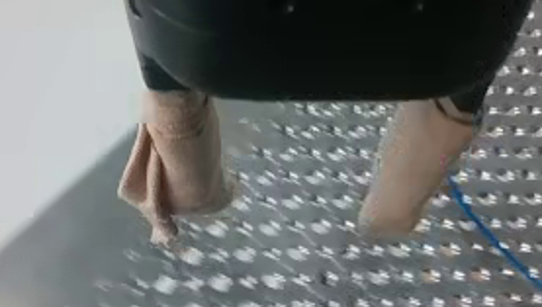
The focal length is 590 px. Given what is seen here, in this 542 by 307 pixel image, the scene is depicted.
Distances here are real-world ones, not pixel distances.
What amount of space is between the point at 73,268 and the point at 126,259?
2.6cm

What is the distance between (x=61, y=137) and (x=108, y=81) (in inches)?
1.68

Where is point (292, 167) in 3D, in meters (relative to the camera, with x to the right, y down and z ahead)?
(0.012, 0.008, 0.337)

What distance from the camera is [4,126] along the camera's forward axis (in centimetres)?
32.5

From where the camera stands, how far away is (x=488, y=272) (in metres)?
0.33

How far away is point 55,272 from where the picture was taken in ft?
0.98

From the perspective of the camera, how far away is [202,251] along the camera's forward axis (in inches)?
12.30

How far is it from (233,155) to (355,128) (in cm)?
7.4

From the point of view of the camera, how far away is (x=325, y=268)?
12.49 inches

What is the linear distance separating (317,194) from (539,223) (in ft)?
0.43

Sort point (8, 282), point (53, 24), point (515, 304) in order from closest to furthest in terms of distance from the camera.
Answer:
point (8, 282) < point (515, 304) < point (53, 24)

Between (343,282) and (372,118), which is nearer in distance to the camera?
(343,282)

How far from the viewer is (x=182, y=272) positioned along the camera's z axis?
307 mm

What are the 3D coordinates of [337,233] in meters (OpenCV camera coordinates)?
(0.036, 0.044, 0.326)

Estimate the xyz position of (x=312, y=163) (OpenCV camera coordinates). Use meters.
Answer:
(0.023, 0.006, 0.339)

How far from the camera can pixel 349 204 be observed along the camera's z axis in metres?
0.33

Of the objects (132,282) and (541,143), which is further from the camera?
(541,143)

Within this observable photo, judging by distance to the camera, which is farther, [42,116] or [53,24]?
[53,24]

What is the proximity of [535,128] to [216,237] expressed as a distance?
0.21 meters

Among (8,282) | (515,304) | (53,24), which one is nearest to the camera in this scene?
(8,282)

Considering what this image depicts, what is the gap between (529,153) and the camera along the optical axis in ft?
1.18

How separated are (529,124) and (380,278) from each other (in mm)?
140

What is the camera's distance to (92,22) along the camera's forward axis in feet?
1.17
